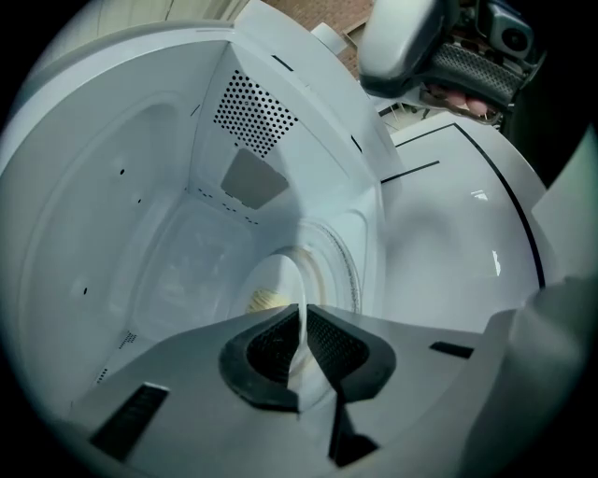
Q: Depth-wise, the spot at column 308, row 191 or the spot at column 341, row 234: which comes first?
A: The spot at column 341, row 234
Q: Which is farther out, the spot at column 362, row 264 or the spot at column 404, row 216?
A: The spot at column 404, row 216
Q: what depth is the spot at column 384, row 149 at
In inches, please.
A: 5.0 inches
